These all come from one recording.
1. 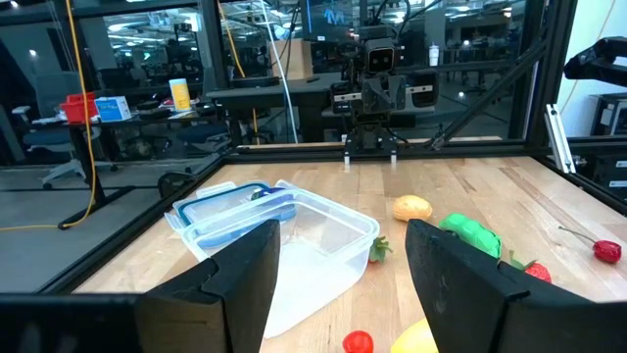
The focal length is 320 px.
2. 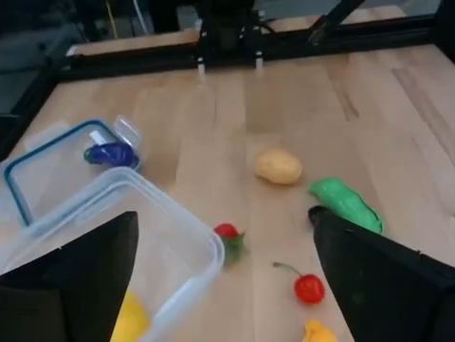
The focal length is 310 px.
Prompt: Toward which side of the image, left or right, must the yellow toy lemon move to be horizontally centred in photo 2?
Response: Right

